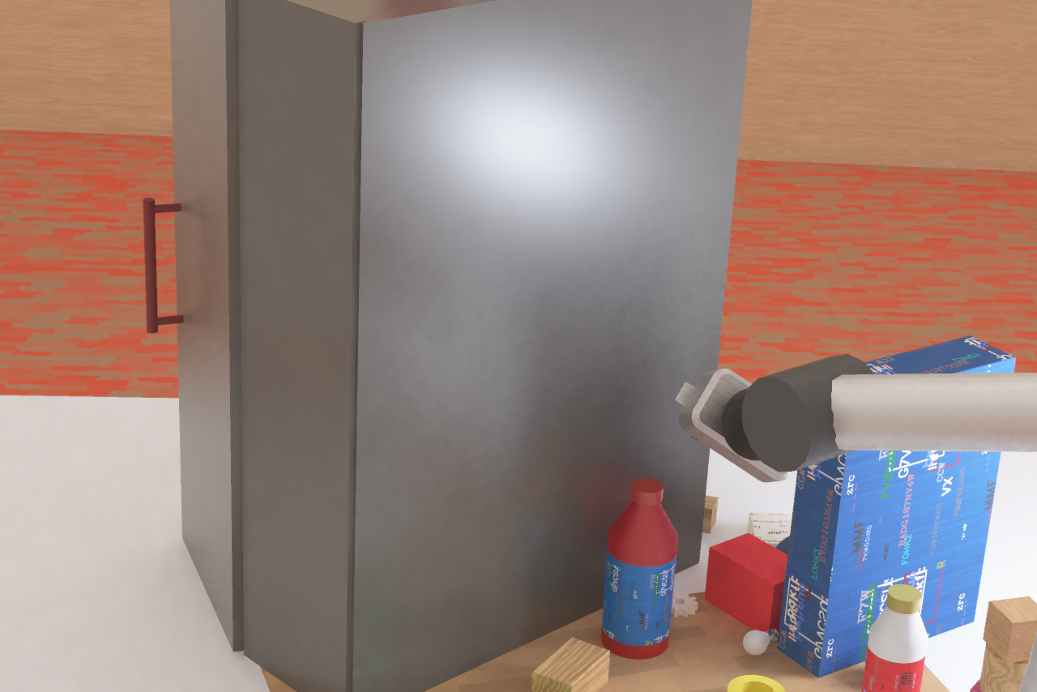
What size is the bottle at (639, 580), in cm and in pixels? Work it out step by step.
Actual size ≈ 17.7 cm
Edges: (633, 658), (647, 478)
Apparent size = √((647 - 633)² + (658 - 478)²) = 181 px
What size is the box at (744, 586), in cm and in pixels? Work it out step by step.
Actual size ≈ 9.0 cm
Edges: (740, 621), (750, 534)
Apparent size = √((750 - 740)² + (621 - 534)²) = 88 px
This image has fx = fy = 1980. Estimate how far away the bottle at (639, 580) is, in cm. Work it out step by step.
Distance = focal length · actual size / apparent size = 1980 · 17.7 / 181 = 193.6 cm
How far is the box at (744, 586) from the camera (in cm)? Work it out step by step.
Distance = focal length · actual size / apparent size = 1980 · 9.0 / 88 = 202.5 cm
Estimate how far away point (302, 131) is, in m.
1.596
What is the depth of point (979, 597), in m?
2.027
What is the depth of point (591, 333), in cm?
182.3
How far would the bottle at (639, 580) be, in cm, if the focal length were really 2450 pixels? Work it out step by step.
Distance = focal length · actual size / apparent size = 2450 · 17.7 / 181 = 239.6 cm
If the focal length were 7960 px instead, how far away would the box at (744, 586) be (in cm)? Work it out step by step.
Distance = focal length · actual size / apparent size = 7960 · 9.0 / 88 = 814.1 cm
